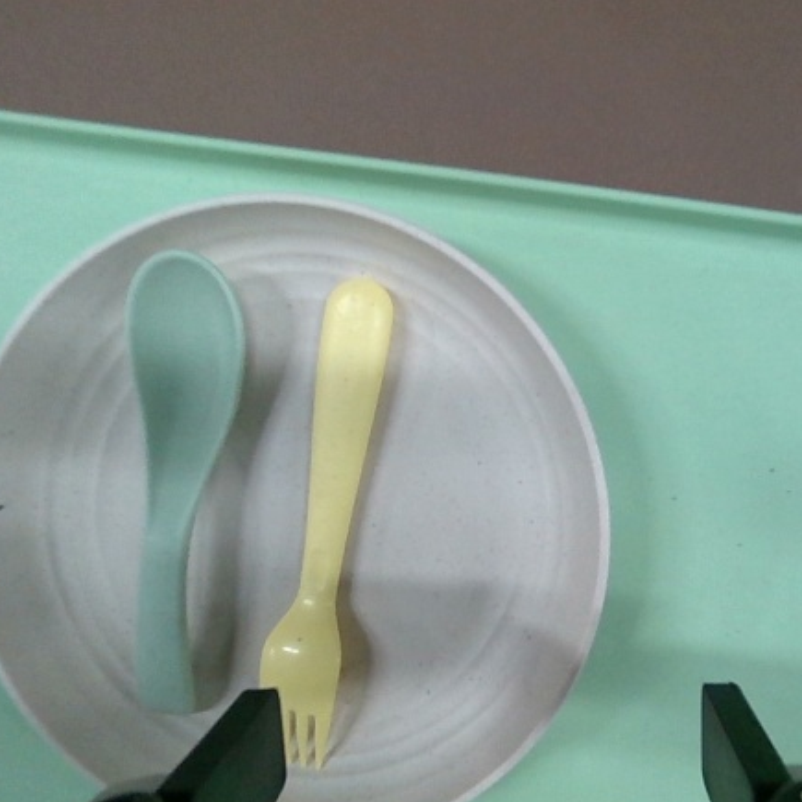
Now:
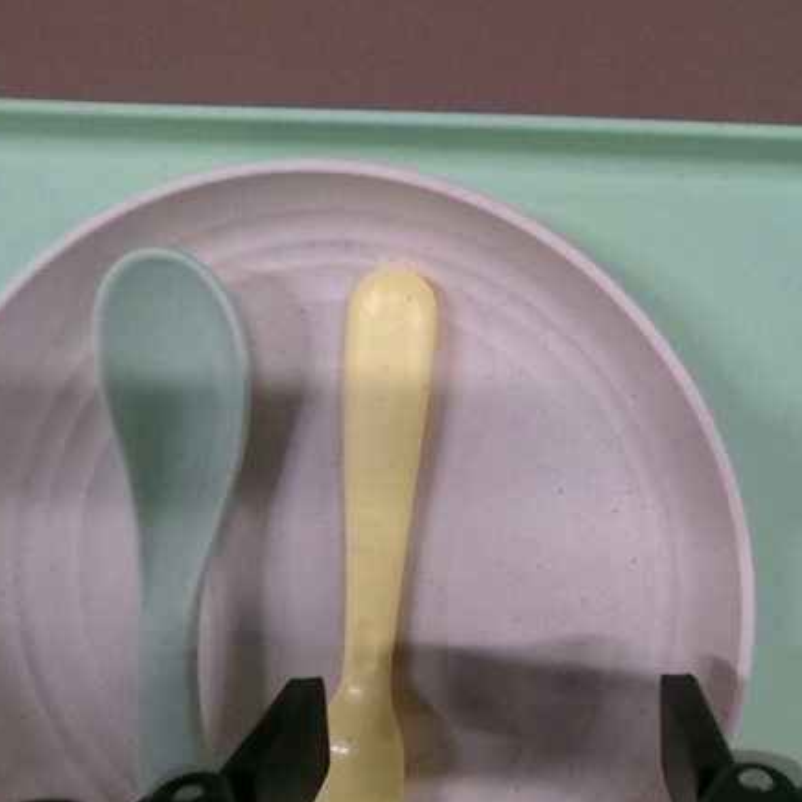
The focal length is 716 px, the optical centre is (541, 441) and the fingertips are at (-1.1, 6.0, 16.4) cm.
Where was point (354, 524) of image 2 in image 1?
[317, 475]
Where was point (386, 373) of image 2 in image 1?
[350, 360]
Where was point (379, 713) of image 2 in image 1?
[325, 622]
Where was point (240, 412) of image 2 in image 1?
[235, 381]
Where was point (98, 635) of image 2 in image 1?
[108, 546]
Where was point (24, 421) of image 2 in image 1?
[64, 373]
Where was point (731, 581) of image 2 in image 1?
[596, 540]
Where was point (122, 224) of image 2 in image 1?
[155, 230]
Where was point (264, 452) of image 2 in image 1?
[252, 413]
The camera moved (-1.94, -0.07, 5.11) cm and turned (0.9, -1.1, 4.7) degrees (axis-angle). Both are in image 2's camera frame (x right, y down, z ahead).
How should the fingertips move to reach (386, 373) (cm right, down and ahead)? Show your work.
Match in image 1: (350, 360)
Lens distortion: small
Without the rotation = (350, 360) rotated by (-0.9, 1.1, -4.7) degrees = (359, 387)
Shift in x = 359 - 386 = -27 px
Pixels from centre = 359 - 541 = -182 px
Depth = (focal length * move right - pixels from centre * move ahead) / shift = (716 * (-1.94) - (-182) * 5.11) / (-27) = (-1389.04 - (-930.02)) / (-27) = -459.02 / (-27) = 17.0 cm
Right of the camera = (x - centre x) * depth / focal length = (386 - 541) * 17.0 / 716 = -3.7 cm
Down from the camera = (y - centre y) * depth / focal length = (373 - 441) * 17.0 / 716 = -1.6 cm
Offset = (right, down, depth) - fingertips = (-3.7, -1.6, 17.0) - (-1.1, 6.0, 16.4) = (-2.6, -7.6, 0.6) cm
Is that point where the fingertips would close? no
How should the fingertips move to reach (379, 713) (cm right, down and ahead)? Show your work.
Match in image 1: (325, 622)
Lens distortion: small
Without the rotation = (325, 622) rotated by (-0.9, 1.1, -4.7) degrees = (355, 650)
Shift in y = 650 - 713 = -63 px
Pixels from centre = 650 - 441 = 209 px
Depth = (focal length * move down - pixels from centre * move ahead) / shift = (716 * (-0.07) - 209 * 5.11) / (-63) = (-50.12 - 1067.99) / (-63) = -1118.11 / (-63) = 17.7 cm
Right of the camera = (x - centre x) * depth / focal length = (379 - 541) * 17.7 / 716 = -4.0 cm
Down from the camera = (y - centre y) * depth / focal length = (713 - 441) * 17.7 / 716 = 6.7 cm
Offset = (right, down, depth) - fingertips = (-4.0, 6.7, 17.7) - (-1.1, 6.0, 16.4) = (-2.9, 0.7, 1.3) cm
Is that point where the fingertips would close? maybe
